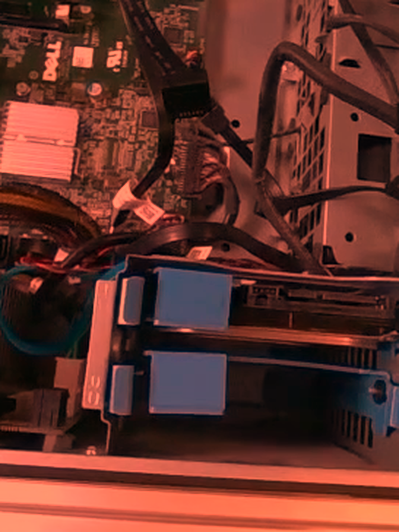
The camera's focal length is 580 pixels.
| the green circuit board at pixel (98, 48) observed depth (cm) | 36.0 |
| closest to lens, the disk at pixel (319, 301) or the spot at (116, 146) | disk at pixel (319, 301) |
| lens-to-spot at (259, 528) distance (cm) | 34.0 |
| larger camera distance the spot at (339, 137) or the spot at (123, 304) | spot at (339, 137) |
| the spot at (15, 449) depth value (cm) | 19.7 |
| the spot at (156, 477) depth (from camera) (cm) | 18.2 |
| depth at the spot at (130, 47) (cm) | 36.3 |
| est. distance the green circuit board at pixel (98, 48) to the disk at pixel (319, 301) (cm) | 23.5 |
